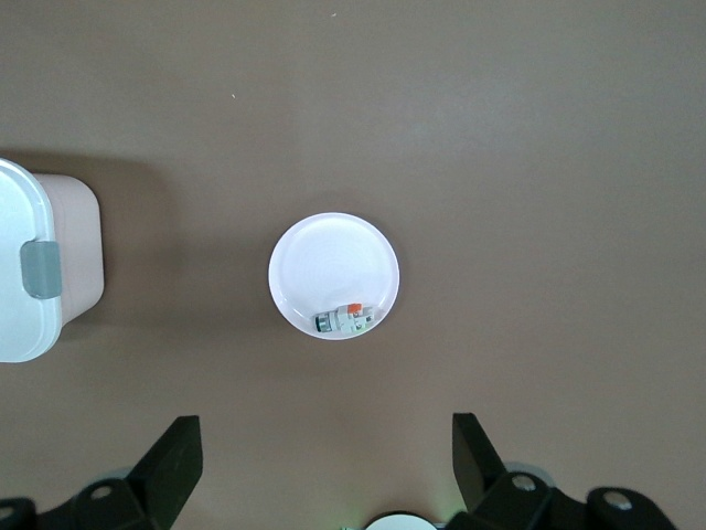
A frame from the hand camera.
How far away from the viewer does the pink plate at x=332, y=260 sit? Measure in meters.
~0.604m
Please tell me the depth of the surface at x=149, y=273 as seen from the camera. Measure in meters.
~0.629m
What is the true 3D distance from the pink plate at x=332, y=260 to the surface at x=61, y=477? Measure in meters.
~0.602m
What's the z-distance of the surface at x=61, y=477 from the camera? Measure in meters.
~0.715m
